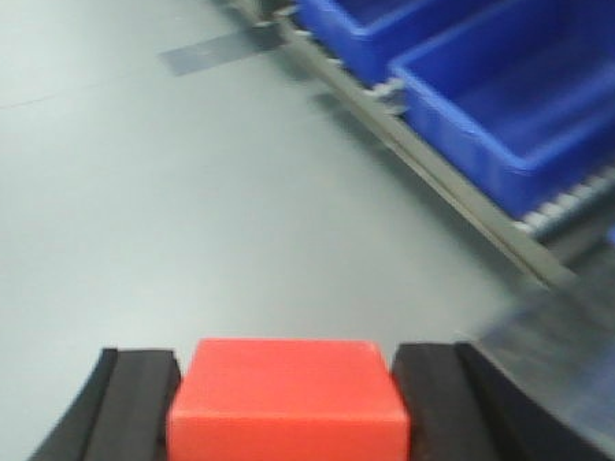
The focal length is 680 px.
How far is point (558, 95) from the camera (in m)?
1.360
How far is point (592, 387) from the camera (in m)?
0.372
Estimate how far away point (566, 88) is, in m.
1.389
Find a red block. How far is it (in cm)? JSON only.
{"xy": [289, 430], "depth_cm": 9.8}
